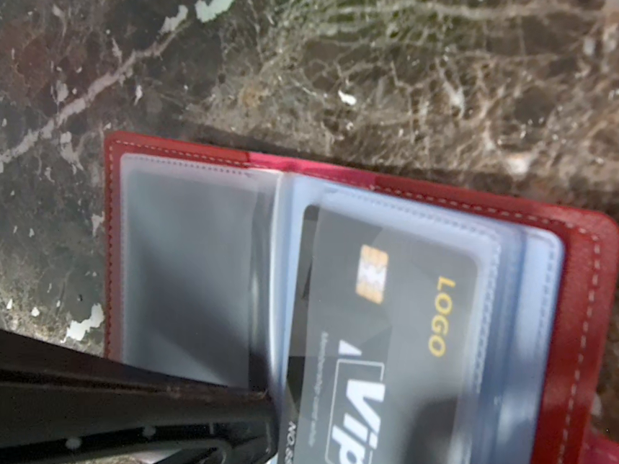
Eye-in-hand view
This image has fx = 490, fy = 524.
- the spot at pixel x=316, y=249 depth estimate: 125 mm.
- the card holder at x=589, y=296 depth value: 84 mm.
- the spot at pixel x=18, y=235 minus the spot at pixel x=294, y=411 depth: 127 mm.
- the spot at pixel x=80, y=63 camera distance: 216 mm.
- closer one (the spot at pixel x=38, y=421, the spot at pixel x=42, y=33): The spot at pixel x=38, y=421.
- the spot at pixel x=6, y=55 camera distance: 259 mm.
